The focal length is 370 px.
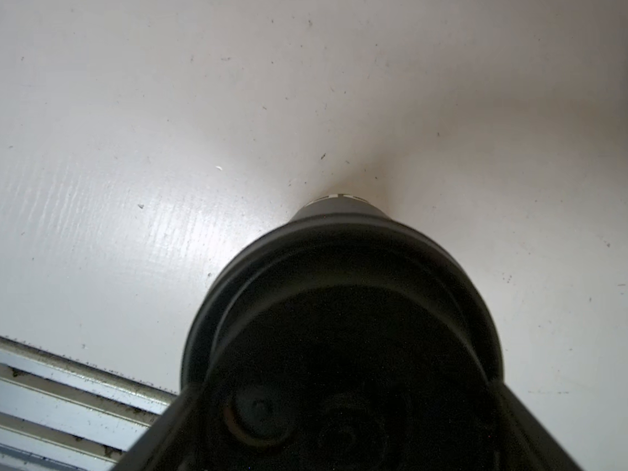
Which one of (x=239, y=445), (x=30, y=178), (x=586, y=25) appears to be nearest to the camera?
(x=239, y=445)

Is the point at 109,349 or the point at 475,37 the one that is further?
the point at 109,349

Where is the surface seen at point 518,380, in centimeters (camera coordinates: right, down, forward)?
(13.1, 8.5, 23.6)

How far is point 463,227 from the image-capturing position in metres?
0.21

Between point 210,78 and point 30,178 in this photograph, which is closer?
point 210,78

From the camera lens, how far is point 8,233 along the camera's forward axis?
23.0cm

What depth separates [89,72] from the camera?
20.3cm

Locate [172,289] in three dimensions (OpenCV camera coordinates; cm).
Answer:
(-8.2, 2.8, 23.3)

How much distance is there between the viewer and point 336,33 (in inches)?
7.48

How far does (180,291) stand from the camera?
0.23 m

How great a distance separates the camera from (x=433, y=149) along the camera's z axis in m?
0.20

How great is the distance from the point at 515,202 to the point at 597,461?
178mm

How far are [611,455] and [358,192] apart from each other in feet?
0.78

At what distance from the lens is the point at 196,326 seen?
10.4 centimetres

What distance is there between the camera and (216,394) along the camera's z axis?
85mm

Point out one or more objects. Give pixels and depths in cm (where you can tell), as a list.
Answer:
- coffee cup [343,293]
- table [148,70]: 20.1 cm

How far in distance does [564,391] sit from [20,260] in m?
0.34
